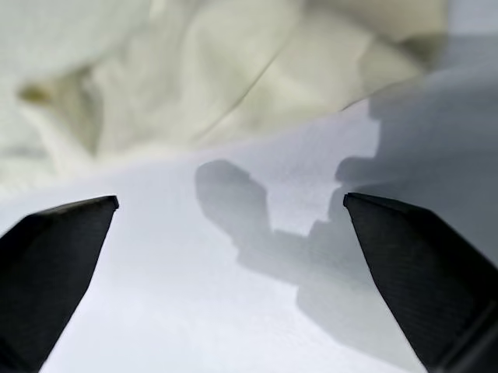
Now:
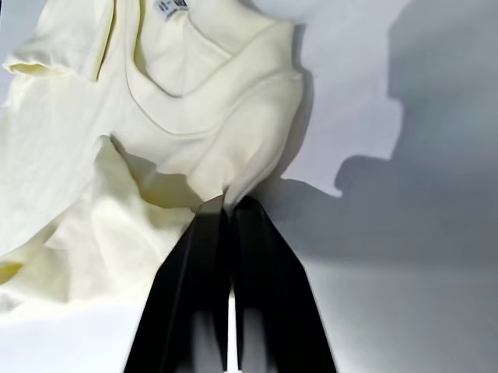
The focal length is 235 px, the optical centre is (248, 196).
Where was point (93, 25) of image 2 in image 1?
out of view
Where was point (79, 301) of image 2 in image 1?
[123, 154]
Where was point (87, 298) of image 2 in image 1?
[133, 153]
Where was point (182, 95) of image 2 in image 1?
out of view
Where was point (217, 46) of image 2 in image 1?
out of view
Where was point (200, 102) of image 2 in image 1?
out of view
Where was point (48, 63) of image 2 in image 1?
out of view
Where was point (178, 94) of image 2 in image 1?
out of view
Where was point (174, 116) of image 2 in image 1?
out of view
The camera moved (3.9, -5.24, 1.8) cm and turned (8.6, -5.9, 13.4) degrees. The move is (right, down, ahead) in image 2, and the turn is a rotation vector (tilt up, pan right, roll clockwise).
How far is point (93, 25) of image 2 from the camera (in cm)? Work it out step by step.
In image 1: out of view, so can't triangulate
Depth by eye ≈ 20.1 cm
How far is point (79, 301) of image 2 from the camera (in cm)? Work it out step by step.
In image 1: (123, 154)
Lens distortion: small
With the camera's turn undone = (123, 154) rotated by (-8.6, 5.9, -13.4) degrees = (151, 216)
Shift in y = 216 − 301 = -85 px
Pixels from centre = 216 − 196 = 20 px
Depth = (focal length × move down − pixels from centre × move ahead) ÷ shift = (235 × (-5.24) − 20 × 1.8) ÷ (-85) = (-1231.4 − 36) ÷ (-85) = -1267.4 ÷ (-85) = 14.9 cm
